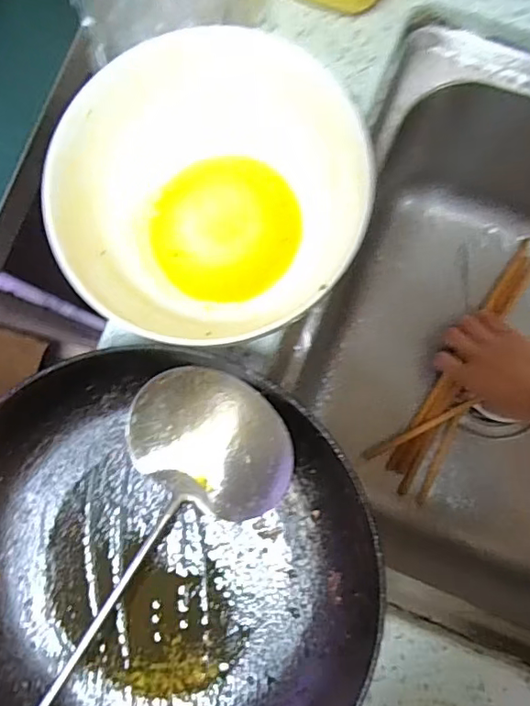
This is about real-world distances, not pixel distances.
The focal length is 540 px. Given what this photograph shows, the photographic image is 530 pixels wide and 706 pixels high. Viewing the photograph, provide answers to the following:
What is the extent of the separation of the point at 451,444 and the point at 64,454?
1.258 feet

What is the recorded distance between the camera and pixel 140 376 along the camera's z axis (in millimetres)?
342

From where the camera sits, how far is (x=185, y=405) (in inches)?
13.36

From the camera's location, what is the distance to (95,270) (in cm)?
32.7

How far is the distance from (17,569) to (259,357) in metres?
0.208

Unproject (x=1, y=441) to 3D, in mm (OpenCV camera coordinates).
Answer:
(-163, 55, 331)

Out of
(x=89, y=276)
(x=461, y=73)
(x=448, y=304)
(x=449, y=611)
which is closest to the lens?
(x=89, y=276)

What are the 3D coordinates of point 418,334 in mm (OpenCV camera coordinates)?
(165, -20, 578)

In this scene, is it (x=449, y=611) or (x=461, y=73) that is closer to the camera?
(x=449, y=611)

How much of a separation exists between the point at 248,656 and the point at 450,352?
34.1 centimetres

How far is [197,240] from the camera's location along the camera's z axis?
361 mm

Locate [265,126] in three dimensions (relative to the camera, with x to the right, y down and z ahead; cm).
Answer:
(0.0, -14.2, 33.7)

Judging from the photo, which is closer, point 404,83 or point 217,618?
point 217,618

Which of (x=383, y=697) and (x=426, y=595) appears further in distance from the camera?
(x=426, y=595)

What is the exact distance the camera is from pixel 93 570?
35.0 cm

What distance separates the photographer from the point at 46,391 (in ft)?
1.104

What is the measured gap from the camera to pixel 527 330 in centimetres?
58.0

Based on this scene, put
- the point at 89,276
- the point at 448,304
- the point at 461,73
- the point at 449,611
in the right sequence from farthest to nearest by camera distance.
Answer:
the point at 448,304, the point at 461,73, the point at 449,611, the point at 89,276

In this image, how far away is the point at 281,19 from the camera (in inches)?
15.16

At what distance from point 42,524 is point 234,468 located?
132mm

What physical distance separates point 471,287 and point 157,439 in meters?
0.391

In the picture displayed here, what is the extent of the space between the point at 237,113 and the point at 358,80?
100 mm

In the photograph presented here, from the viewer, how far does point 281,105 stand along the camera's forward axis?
321 millimetres
